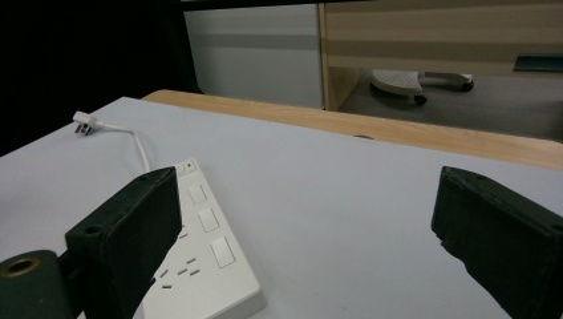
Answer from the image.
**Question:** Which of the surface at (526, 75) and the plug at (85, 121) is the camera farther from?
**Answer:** surface at (526, 75)

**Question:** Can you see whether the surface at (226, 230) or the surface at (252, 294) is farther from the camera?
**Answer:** surface at (226, 230)

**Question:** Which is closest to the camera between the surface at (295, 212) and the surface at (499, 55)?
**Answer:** surface at (295, 212)

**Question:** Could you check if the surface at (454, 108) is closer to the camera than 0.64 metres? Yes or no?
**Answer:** No

